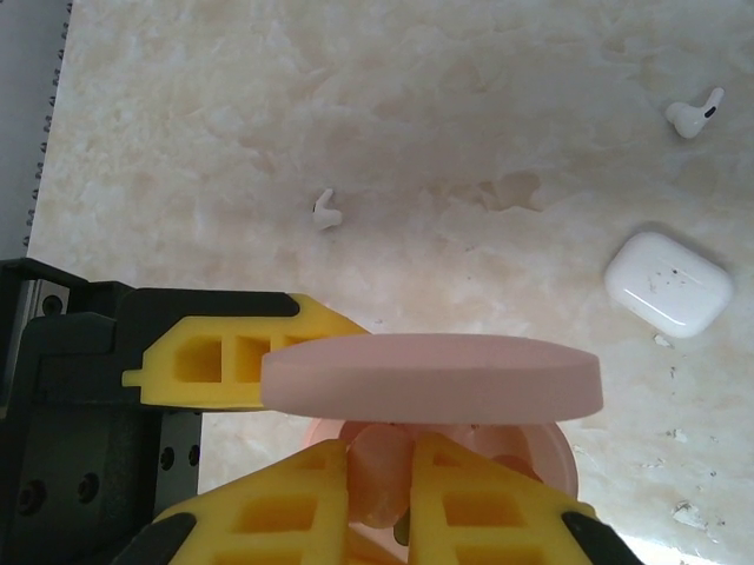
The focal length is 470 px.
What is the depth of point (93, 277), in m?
0.468
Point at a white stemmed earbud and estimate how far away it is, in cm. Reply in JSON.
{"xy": [325, 210], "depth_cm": 35.3}
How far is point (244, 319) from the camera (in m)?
0.105
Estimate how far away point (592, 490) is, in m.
0.276
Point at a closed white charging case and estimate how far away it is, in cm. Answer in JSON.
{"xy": [668, 283], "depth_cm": 25.1}
